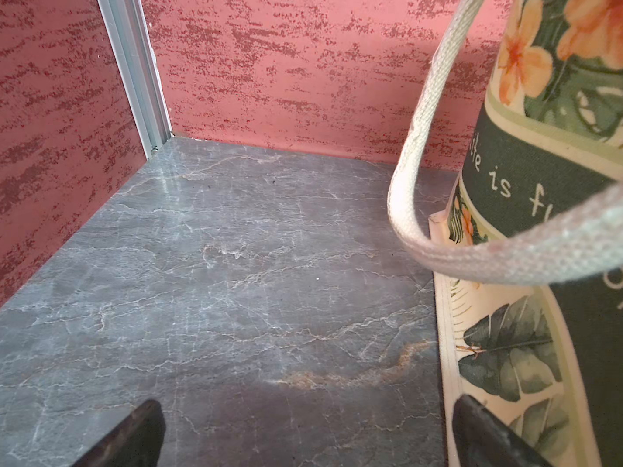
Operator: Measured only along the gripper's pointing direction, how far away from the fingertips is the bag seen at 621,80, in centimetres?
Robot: 4.3 cm
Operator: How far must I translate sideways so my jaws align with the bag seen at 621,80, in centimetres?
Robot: right by 9.9 cm
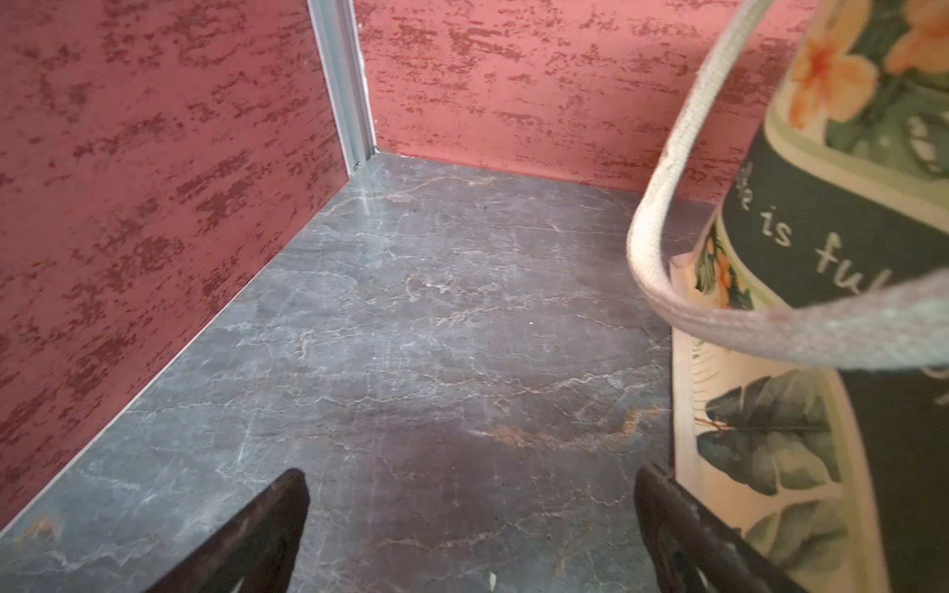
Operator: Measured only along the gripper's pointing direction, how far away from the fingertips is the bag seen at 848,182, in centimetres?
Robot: 5.5 cm
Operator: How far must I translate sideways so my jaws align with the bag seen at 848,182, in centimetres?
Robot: right by 12.9 cm
